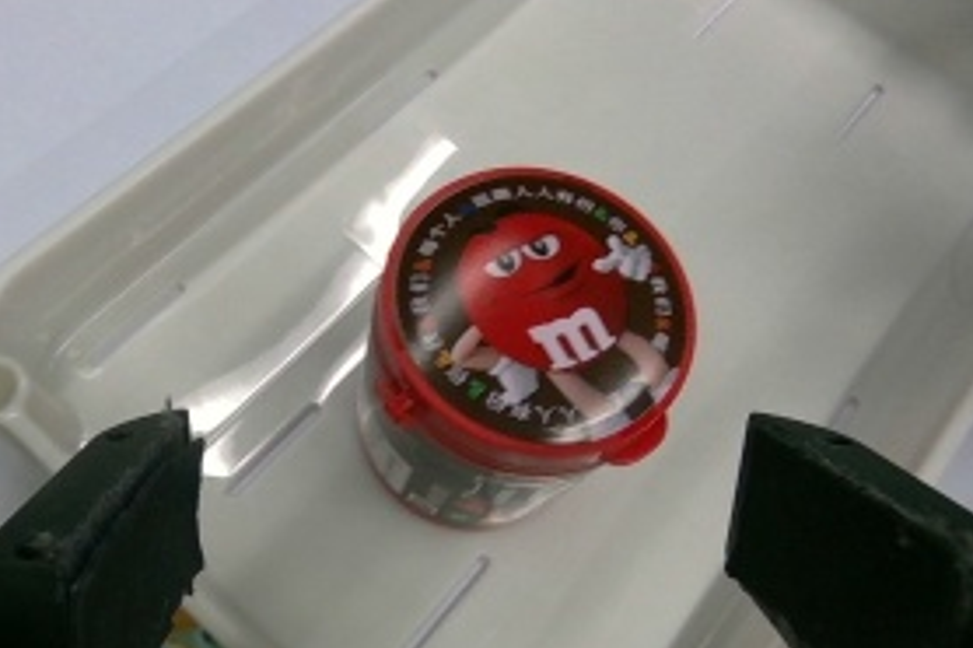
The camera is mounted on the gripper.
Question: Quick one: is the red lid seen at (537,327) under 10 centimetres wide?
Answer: yep

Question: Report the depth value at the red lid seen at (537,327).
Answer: The camera is 0.149 metres from the red lid seen at (537,327).

